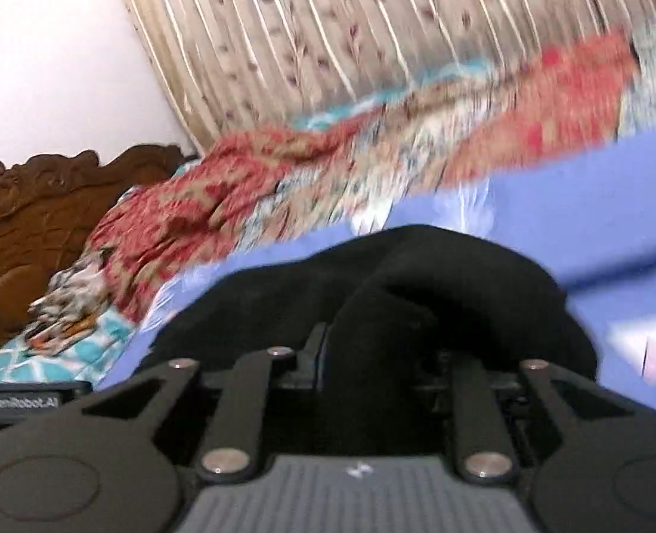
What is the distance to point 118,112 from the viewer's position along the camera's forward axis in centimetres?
128.3

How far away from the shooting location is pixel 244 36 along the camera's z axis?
4.157ft

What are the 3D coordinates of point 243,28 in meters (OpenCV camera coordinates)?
(-0.277, -0.739, 1.251)

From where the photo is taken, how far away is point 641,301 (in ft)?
1.00

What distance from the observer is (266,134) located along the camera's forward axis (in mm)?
1233

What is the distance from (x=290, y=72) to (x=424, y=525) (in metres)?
1.39

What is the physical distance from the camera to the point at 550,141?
0.46 metres

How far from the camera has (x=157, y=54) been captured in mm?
1353

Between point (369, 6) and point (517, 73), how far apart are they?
534 millimetres

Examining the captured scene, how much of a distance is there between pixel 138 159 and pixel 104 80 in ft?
0.97

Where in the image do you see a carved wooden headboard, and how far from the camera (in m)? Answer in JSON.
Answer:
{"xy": [9, 215], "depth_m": 0.969}

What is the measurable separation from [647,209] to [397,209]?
0.31 m

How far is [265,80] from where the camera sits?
133.9 cm

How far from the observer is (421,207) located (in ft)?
1.78

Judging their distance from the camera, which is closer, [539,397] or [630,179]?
[539,397]

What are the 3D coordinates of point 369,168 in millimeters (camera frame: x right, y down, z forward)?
(64, -154, 688)

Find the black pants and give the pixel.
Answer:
(427, 262)

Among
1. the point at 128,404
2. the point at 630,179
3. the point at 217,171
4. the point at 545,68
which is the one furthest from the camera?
the point at 217,171

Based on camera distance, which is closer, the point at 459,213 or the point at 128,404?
the point at 128,404
